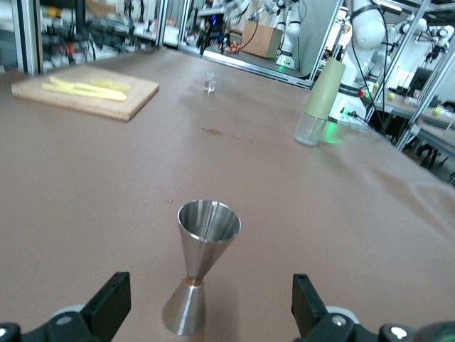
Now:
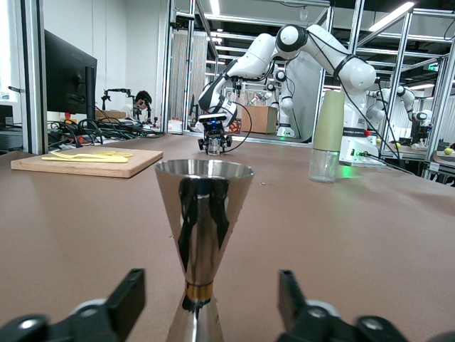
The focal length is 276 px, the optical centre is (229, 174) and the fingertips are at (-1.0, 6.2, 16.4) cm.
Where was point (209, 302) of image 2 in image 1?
[202, 285]
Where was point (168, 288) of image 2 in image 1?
[169, 254]
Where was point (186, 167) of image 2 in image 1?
[196, 216]
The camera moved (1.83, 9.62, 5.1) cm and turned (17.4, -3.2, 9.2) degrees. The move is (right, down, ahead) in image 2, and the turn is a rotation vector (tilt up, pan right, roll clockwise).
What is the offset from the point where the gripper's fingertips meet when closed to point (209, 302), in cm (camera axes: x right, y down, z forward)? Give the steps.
Same point in image 1: (202, 285)
Lens distortion: small
Corrected for the turn = (202, 285) rotated by (-17.4, 3.2, -9.2) degrees = (243, 402)
Shift in y = 402 - 302 = 100 px
Pixels from centre = 402 - 174 = 228 px
Depth = (focal length * move down - pixels from centre * move ahead) / shift = (276 * 9.62 - 228 * 5.1) / 100 = (2655.12 - 1162.8) / 100 = 1492.32 / 100 = 14.9 cm
Right of the camera = (x - centre x) * depth / focal length = (209 - 229) * 14.9 / 276 = -1.1 cm
Down from the camera = (y - centre y) * depth / focal length = (302 - 174) * 14.9 / 276 = 6.9 cm
From the fingertips = (right, down, depth) - fingertips = (-1.1, 6.9, 14.9) - (-1.0, 6.2, 16.4) = (-0.1, 0.7, -1.5) cm
Would closing now pinch that exact spot? yes
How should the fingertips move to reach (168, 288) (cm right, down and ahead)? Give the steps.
Same point in image 1: (169, 254)
Lens distortion: small
Corrected for the turn = (169, 254) rotated by (-17.4, 3.2, -9.2) degrees = (200, 365)
Shift in y = 365 - 288 = 77 px
Pixels from centre = 365 - 174 = 191 px
Depth = (focal length * move down - pixels from centre * move ahead) / shift = (276 * 9.62 - 191 * 5.1) / 77 = (2655.12 - 974.1) / 77 = 1681.02 / 77 = 21.8 cm
Right of the camera ~ -4.9 cm
Down from the camera ~ 9.2 cm
From the fingertips = (right, down, depth) - fingertips = (-4.9, 9.2, 21.8) - (-1.0, 6.2, 16.4) = (-3.9, 3.0, 5.4) cm
Would closing now pinch that exact spot? no
